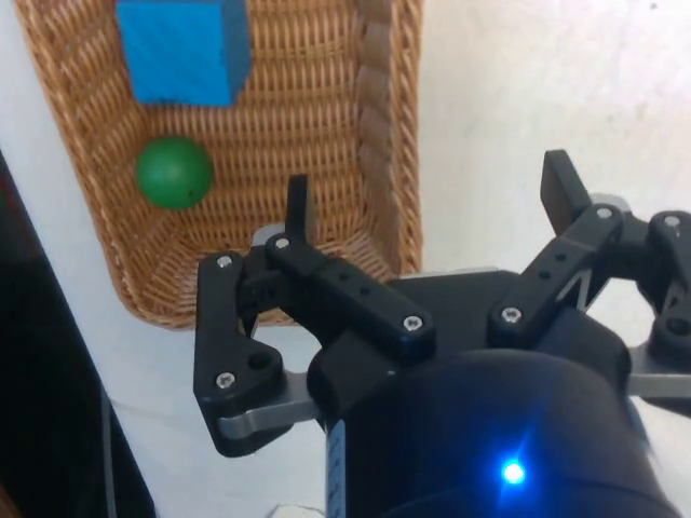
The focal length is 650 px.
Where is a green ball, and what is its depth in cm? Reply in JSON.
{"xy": [174, 166], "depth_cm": 37.6}
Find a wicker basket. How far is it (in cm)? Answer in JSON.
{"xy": [325, 110], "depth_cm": 38.6}
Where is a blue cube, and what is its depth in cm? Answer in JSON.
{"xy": [188, 49], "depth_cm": 31.3}
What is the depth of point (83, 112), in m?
0.349
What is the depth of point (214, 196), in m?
0.426
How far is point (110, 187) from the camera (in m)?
0.379
